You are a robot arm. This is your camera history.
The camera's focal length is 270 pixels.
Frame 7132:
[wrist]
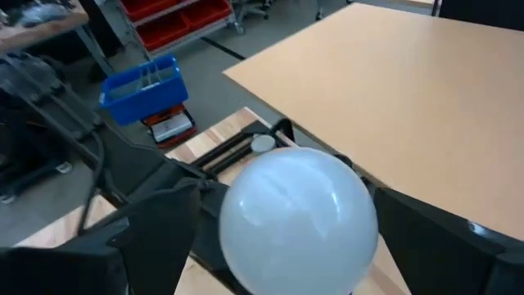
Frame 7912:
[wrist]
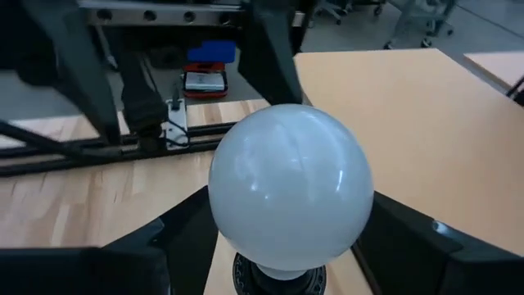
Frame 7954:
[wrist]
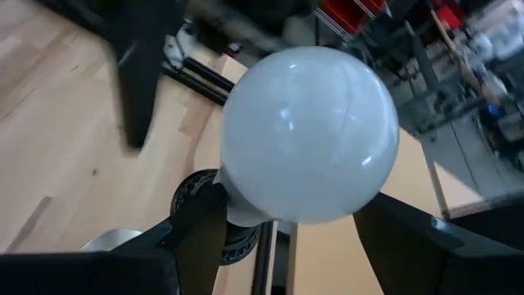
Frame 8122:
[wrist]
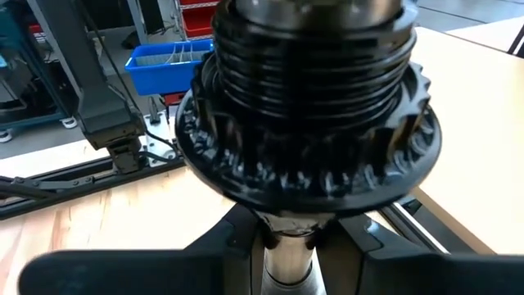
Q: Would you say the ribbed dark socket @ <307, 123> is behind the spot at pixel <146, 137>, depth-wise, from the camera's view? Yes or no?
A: No
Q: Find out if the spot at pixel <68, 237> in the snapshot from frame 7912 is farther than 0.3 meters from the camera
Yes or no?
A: Yes
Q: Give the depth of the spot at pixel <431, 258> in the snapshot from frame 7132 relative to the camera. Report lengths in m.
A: 0.075
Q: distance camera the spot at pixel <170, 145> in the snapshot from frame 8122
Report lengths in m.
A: 0.555
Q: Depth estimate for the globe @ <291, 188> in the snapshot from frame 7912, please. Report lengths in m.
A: 0.078
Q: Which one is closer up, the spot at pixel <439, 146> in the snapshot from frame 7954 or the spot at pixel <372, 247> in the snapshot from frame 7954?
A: spot at pixel <372, 247> in the snapshot from frame 7954
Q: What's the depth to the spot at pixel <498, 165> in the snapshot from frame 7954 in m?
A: 4.833
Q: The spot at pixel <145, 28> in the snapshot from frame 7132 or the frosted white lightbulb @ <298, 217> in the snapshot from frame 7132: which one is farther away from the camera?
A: spot at pixel <145, 28> in the snapshot from frame 7132
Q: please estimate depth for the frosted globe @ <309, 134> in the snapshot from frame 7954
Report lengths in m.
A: 0.077
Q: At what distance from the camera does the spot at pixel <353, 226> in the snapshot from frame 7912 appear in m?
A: 0.083
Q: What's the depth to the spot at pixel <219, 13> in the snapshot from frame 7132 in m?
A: 3.222
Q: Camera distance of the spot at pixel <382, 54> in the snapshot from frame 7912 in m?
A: 1.081
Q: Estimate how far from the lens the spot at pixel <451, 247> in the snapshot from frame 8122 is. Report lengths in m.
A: 0.388
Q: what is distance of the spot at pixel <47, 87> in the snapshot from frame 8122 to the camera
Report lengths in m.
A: 1.956
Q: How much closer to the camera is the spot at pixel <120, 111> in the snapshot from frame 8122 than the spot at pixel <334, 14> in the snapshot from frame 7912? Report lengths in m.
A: 3.123
